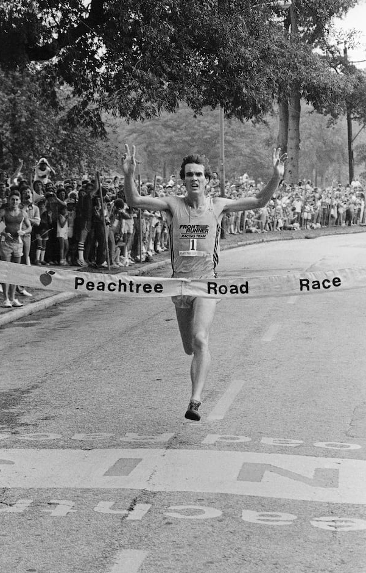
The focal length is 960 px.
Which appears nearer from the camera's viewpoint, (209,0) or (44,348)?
(44,348)

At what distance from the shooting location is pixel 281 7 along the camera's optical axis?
2163cm

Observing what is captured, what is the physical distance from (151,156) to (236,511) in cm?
7561

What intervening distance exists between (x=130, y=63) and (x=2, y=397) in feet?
33.1

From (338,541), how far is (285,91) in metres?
17.0

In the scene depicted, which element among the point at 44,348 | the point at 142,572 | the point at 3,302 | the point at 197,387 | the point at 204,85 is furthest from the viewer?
the point at 204,85

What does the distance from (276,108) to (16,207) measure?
59.4 m

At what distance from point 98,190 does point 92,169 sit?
70.0ft

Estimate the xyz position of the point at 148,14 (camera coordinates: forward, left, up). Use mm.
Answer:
(16685, 606, 4740)

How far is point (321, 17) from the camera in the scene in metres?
22.3

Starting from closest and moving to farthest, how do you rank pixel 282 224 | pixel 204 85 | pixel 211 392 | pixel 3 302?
1. pixel 211 392
2. pixel 3 302
3. pixel 204 85
4. pixel 282 224

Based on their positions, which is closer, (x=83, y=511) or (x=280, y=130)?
(x=83, y=511)

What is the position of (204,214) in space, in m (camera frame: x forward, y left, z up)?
(7.38, -0.17, 0.56)

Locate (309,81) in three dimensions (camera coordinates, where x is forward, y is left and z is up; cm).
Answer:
(2159, -286, 462)

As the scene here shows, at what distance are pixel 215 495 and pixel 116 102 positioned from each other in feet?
40.8

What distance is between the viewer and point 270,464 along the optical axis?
6.22 meters

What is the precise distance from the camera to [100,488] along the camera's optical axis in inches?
224

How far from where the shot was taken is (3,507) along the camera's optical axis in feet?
17.6

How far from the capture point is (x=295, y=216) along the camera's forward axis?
44827 millimetres

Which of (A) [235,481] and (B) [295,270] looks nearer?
(A) [235,481]

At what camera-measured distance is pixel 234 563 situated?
4.48 metres

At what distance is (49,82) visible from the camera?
1984cm

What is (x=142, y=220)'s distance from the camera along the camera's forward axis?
24223mm
